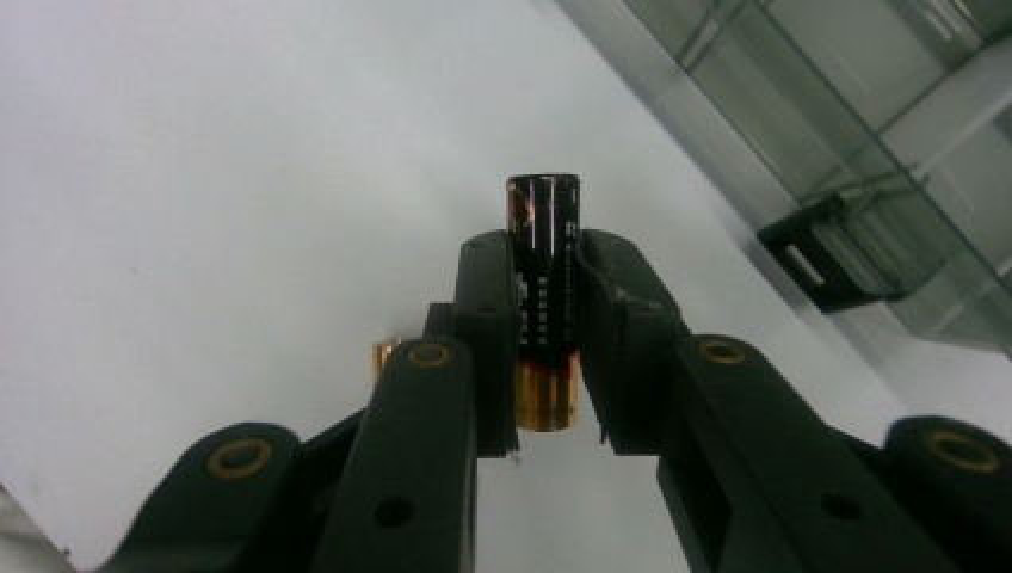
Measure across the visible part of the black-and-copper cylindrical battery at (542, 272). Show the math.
Physical size ≈ 4.8 cm
Opposite edges: (542, 175), (542, 430)
Size in the image = 430 − 175 = 255 px
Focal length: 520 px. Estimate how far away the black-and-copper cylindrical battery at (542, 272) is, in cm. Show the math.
Distance = focal length × physical size ÷ size in the image = 520 × 4.8 ÷ 255 = 9.8 cm
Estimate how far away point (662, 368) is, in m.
0.078
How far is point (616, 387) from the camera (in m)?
0.080
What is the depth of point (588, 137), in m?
0.138
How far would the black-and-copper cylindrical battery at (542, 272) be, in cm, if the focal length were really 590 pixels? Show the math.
Distance = focal length × physical size ÷ size in the image = 590 × 4.8 ÷ 255 = 11.1 cm
